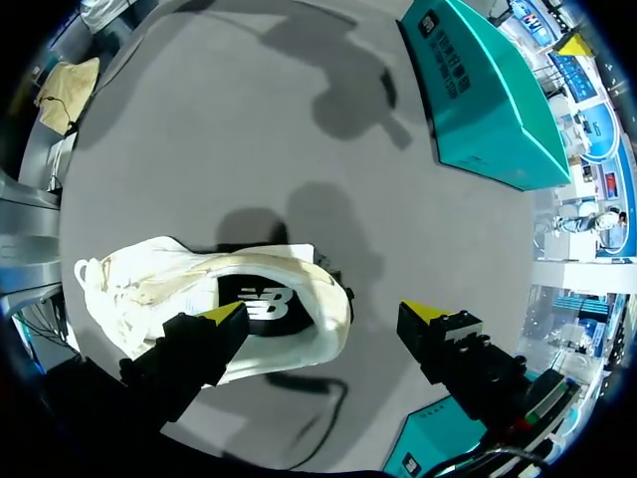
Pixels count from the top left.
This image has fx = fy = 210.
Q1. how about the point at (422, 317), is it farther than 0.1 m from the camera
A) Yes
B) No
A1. B)

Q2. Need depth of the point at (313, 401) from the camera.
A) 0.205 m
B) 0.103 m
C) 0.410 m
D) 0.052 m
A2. A)

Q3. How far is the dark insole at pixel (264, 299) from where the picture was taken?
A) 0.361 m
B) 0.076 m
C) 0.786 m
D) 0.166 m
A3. D)

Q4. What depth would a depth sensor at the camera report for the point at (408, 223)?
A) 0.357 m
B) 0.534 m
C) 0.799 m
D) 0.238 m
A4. D)

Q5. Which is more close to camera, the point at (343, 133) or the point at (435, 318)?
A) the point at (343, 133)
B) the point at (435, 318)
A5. B)

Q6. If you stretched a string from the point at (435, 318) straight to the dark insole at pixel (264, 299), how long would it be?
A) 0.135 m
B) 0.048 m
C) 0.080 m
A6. A)

